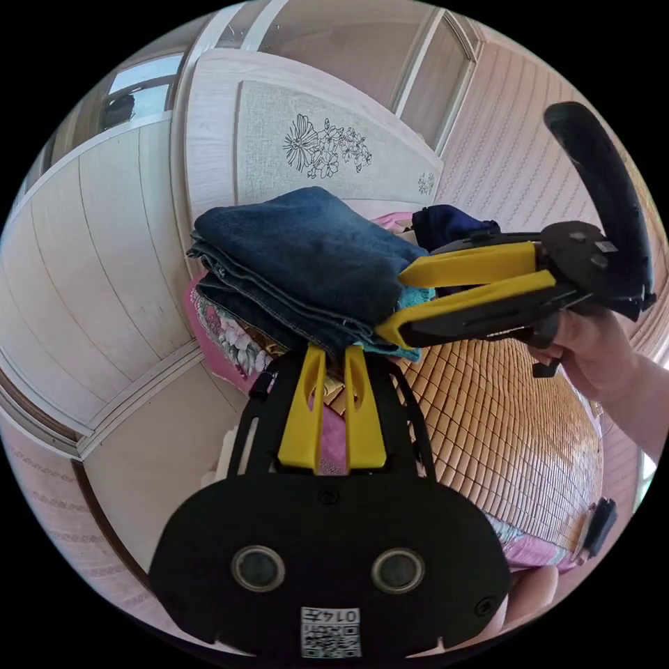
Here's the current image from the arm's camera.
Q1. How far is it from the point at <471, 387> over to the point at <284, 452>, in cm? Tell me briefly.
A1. Roughly 45.1 centimetres.

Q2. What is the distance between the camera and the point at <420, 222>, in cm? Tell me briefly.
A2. Depth: 36.1 centimetres.

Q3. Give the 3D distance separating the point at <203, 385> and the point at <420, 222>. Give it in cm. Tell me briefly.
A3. Looks like 97.5 centimetres.

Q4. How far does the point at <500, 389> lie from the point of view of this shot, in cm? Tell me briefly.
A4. Close to 39.1 centimetres.

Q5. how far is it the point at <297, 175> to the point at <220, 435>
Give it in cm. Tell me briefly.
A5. I get 94.0 centimetres.

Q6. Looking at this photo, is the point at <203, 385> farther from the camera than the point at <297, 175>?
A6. Yes

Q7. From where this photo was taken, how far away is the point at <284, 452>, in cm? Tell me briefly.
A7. Estimated at 6.2 centimetres.

